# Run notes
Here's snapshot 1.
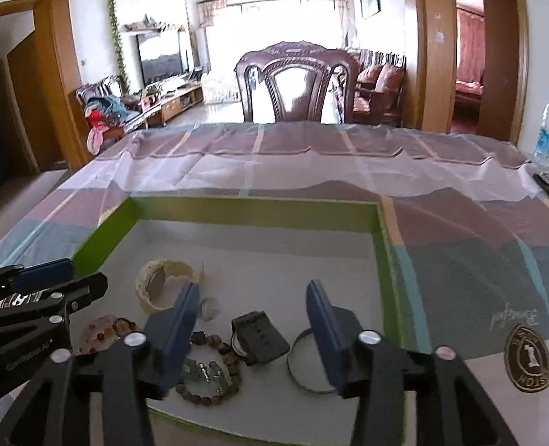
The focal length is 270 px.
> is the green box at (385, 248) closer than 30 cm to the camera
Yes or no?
yes
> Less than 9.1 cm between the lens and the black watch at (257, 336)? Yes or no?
no
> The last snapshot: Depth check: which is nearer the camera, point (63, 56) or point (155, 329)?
point (155, 329)
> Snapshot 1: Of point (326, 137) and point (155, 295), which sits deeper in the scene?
point (326, 137)
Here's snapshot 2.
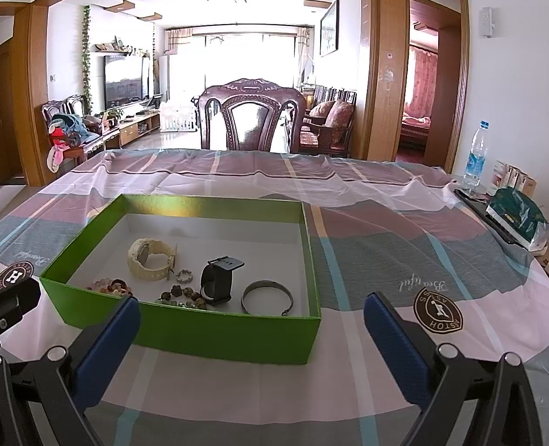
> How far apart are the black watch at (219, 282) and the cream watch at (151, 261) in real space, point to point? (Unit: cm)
about 14.6 cm
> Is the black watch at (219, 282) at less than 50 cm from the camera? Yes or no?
yes
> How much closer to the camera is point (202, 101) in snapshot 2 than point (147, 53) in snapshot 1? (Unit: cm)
231.7 cm
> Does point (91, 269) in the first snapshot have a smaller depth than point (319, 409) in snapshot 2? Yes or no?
no
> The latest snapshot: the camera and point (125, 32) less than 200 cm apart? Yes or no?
no
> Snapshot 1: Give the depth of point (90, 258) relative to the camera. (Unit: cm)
about 22.5 cm
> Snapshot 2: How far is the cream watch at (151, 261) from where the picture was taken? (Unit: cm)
about 34.0 cm
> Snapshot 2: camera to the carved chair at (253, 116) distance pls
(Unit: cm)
about 105.2 cm
